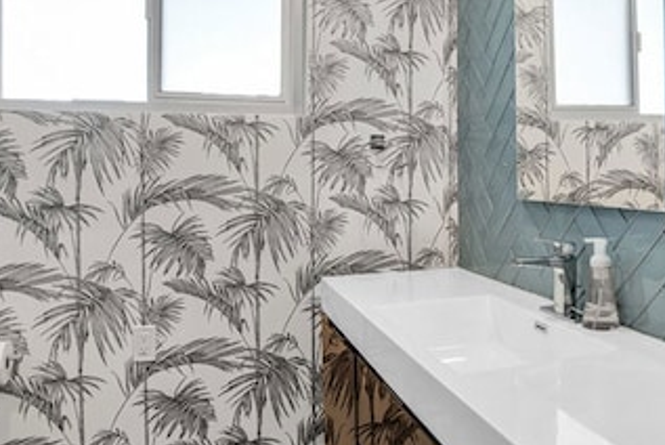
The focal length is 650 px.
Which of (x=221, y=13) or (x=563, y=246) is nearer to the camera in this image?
(x=563, y=246)

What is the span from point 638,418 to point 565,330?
531mm

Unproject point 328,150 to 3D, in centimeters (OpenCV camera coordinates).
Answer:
(-1, -26, 235)

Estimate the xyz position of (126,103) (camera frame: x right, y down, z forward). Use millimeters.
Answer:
(-694, -416, 2366)

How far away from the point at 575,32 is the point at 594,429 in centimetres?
108

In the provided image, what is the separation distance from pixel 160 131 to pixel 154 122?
1.3 inches

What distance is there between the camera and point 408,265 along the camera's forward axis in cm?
247

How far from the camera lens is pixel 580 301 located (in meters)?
1.61

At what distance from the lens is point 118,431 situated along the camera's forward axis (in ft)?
7.53

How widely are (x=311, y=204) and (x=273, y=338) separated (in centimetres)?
49

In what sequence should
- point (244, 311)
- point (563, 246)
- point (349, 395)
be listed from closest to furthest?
point (563, 246) → point (349, 395) → point (244, 311)

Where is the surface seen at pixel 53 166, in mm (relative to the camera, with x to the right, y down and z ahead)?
(-860, -183, 2210)

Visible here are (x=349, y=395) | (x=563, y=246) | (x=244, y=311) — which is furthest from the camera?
(x=244, y=311)

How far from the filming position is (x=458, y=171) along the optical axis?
8.06 ft

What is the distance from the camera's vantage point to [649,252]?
1379 millimetres

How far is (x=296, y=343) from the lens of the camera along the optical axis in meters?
2.38

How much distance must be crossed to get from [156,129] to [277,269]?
62cm

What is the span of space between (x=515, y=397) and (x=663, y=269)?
0.54 metres

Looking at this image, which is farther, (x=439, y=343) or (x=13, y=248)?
(x=13, y=248)

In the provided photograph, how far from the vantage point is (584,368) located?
1.22 m

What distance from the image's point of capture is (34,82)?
2308 millimetres

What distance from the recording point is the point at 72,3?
2.35 metres

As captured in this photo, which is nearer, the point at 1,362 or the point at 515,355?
the point at 515,355
